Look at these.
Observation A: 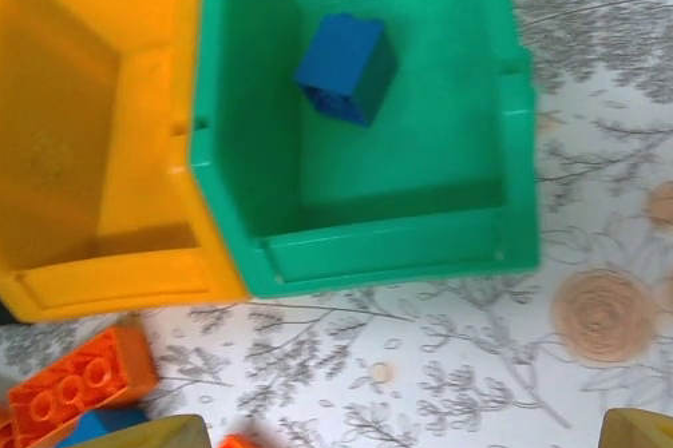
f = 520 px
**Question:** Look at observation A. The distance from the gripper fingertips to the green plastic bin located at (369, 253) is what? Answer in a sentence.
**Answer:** The separation between the fingertips and the green plastic bin located at (369, 253) measures 11.5 centimeters.

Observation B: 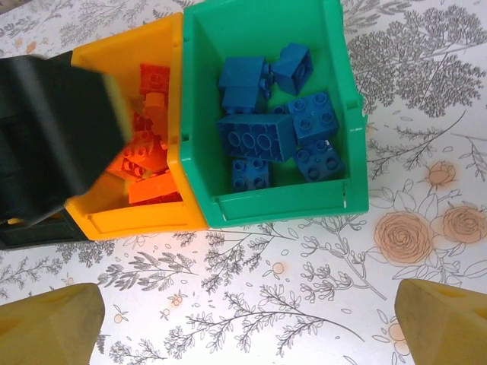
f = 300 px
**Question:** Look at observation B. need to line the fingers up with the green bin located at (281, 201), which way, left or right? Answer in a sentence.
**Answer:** The green bin located at (281, 201) is positioned to the gripper's right.

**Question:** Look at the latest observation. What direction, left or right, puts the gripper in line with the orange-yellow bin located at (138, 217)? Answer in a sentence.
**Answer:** To line up with the orange-yellow bin located at (138, 217), the gripper must shift left.

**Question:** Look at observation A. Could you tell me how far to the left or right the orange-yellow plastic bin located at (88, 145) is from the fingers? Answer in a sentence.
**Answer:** I need to move sideways to line up with the orange-yellow plastic bin located at (88, 145), and the move is 17.0 centimeters to the left.

